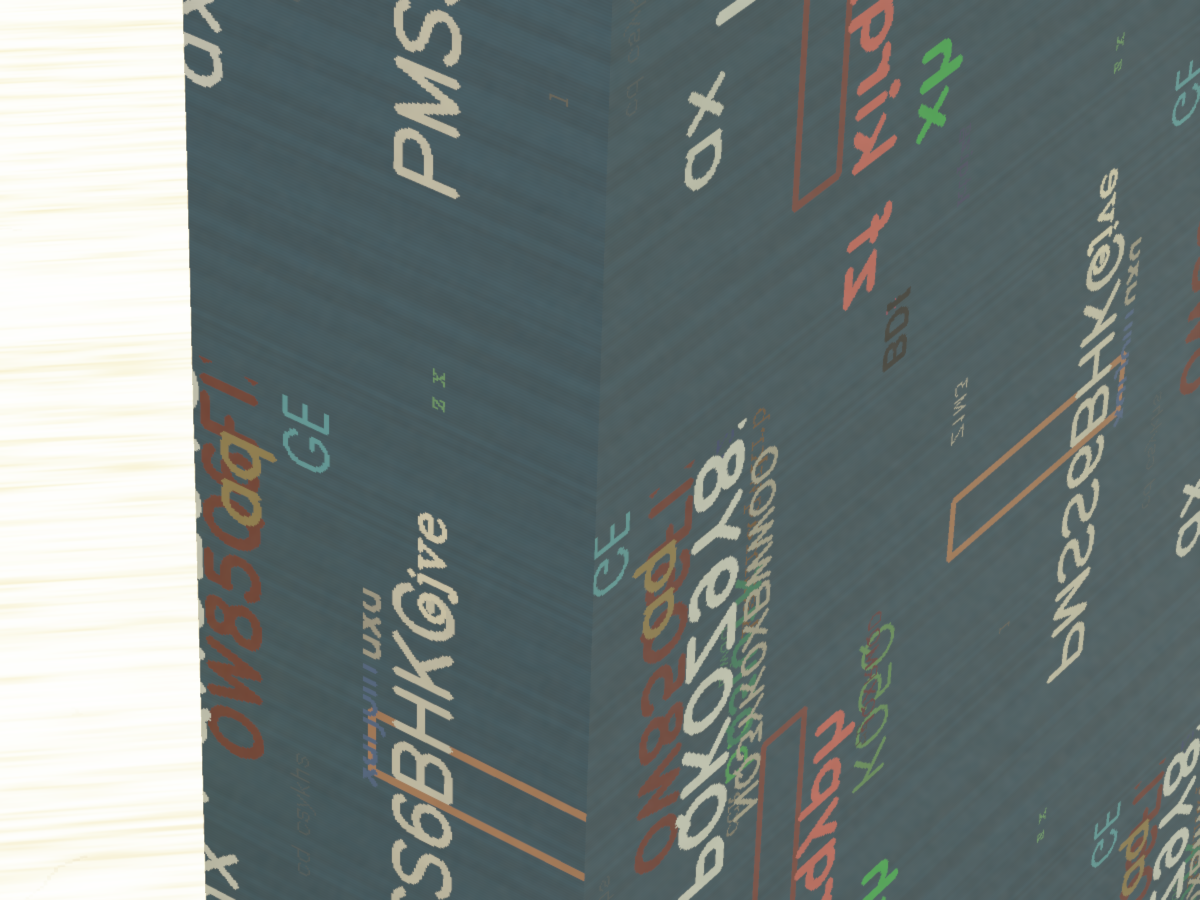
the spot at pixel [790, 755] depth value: 21.8 inches
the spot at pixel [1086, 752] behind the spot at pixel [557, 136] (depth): 5.9 inches
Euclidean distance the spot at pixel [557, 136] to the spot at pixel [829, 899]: 5.2 inches
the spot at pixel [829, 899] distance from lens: 22.7 inches
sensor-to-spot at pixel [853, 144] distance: 20.2 inches
